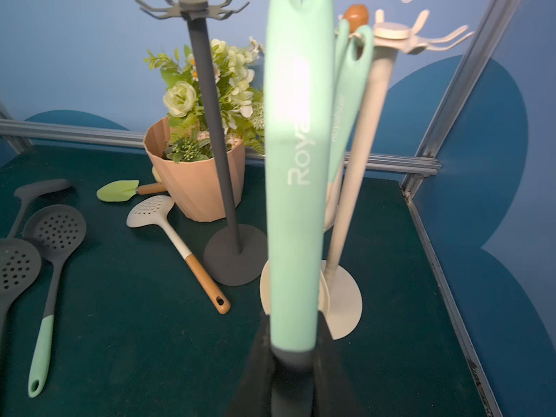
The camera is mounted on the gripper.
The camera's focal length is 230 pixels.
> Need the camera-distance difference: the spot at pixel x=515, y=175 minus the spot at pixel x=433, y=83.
-13.1 cm.
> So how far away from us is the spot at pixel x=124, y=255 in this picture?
49.6 cm.
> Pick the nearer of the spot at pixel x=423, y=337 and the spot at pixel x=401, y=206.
The spot at pixel x=423, y=337.
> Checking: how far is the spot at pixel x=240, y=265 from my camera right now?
48.7 cm.
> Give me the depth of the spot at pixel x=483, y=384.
38.0 cm.
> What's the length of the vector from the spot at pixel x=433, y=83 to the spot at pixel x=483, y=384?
52.4 cm.
